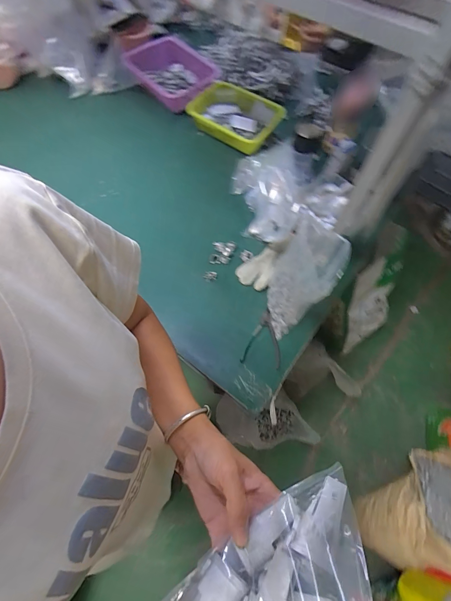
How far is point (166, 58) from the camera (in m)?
0.987
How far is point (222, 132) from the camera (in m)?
0.913
